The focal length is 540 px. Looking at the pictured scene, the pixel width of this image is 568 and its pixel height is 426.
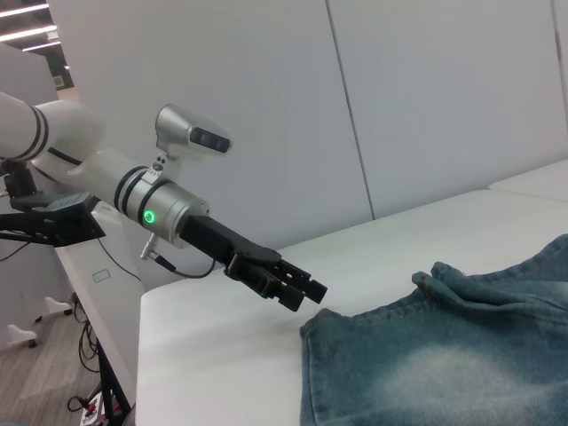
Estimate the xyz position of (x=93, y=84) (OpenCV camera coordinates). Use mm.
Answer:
(-278, -184, 770)

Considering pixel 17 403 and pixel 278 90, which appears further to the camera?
pixel 17 403

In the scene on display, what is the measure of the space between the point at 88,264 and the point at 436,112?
1087 mm

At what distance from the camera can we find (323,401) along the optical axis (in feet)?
1.233

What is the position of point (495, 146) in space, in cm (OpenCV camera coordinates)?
(35.6, -11.6, 93.5)

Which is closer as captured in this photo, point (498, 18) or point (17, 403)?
point (498, 18)

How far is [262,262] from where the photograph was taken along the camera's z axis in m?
0.508

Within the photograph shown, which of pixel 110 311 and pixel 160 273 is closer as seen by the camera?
pixel 160 273

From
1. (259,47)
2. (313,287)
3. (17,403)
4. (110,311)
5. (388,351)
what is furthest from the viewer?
(17,403)

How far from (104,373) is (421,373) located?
144.8 cm

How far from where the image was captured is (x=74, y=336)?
8.777ft

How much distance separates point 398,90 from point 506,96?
198mm

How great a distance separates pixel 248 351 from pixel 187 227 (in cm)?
13.3

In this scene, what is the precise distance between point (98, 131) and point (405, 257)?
38.5 centimetres

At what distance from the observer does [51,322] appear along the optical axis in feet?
9.832

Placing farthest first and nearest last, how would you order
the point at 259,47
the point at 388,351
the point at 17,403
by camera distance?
the point at 17,403, the point at 259,47, the point at 388,351

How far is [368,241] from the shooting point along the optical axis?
0.775 meters

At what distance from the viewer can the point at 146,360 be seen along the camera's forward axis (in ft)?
1.826

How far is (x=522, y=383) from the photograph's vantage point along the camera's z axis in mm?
349

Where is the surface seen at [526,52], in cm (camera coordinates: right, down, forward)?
(40.0, -27.2, 91.6)

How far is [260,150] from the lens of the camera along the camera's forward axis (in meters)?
0.843

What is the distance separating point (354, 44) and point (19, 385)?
2081mm

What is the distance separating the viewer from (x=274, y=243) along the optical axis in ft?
2.875
